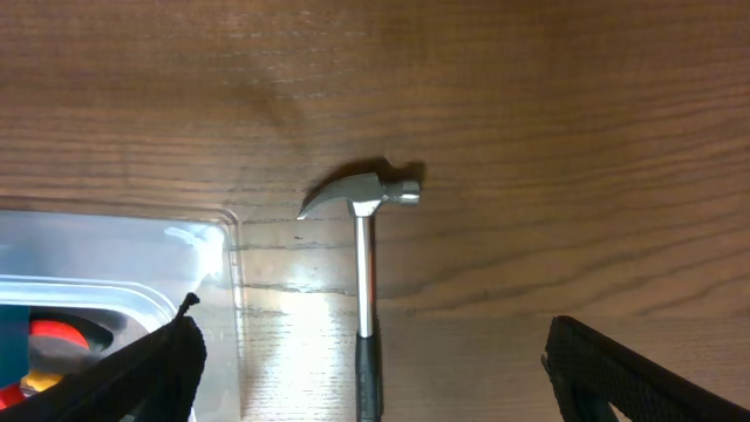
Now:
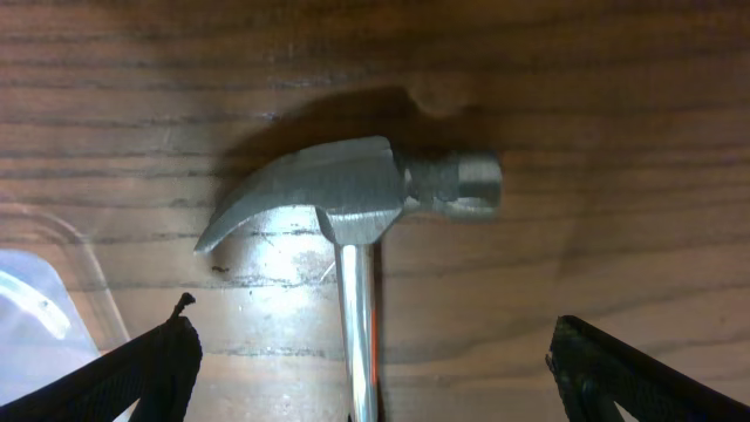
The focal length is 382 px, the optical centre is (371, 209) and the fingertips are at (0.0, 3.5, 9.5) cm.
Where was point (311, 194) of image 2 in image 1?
[346, 193]
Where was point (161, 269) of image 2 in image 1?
[270, 238]
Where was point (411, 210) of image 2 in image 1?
[385, 200]
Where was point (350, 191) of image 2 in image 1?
[361, 192]
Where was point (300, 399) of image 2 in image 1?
[329, 324]
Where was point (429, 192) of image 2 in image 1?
[392, 193]
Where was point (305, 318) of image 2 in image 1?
[336, 268]
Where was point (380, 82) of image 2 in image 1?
[373, 152]
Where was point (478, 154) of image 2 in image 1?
[411, 179]
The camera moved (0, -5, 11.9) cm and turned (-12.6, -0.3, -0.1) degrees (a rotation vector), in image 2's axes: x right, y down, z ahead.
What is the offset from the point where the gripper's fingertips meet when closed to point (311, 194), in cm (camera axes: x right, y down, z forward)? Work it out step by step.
In image 1: (346, 193)
Lens distortion: small
Without the rotation = (346, 193) rotated by (12.6, 0.3, 0.1) degrees = (347, 107)
Disparity in y = 107 - 194 = -87 px
Pixels from centre = 107 - 209 = -102 px
Depth = (focal length · move down - pixels from centre · move ahead) / disparity = (382 · (-5) - (-102) · 11.9) / (-87) = (-1910 - (-1213.8)) / (-87) = -696.2 / (-87) = 8.0 cm
Right of the camera = (x - centre x) · depth / focal length = (311 - 371) · 8.0 / 382 = -1.3 cm
Down from the camera = (y - centre y) · depth / focal length = (194 - 209) · 8.0 / 382 = -0.3 cm
From the fingertips = (right, down, depth) - fingertips = (-1.3, -0.3, 8.0) - (0.0, 3.5, 9.5) = (-1.3, -3.8, -1.5) cm
Between the fingers? no
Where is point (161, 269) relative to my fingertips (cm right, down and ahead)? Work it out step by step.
In image 1: (270, 238)
Lens distortion: small
Without the rotation = (270, 238) rotated by (12.6, 0.3, 0.1) degrees = (271, 153)
Disparity in y = 153 - 269 = -116 px
Pixels from centre = 153 - 209 = -56 px
Depth = (focal length · move down - pixels from centre · move ahead) / disparity = (382 · (-5) - (-56) · 11.9) / (-116) = (-1910 - (-666.4)) / (-116) = -1243.6 / (-116) = 10.7 cm
Right of the camera = (x - centre x) · depth / focal length = (161 - 371) · 10.7 / 382 = -5.9 cm
Down from the camera = (y - centre y) · depth / focal length = (269 - 209) · 10.7 / 382 = 1.7 cm
From the fingertips = (right, down, depth) - fingertips = (-5.9, 1.7, 10.7) - (0.0, 3.5, 9.5) = (-5.9, -1.8, 1.2) cm
Between the fingers? no
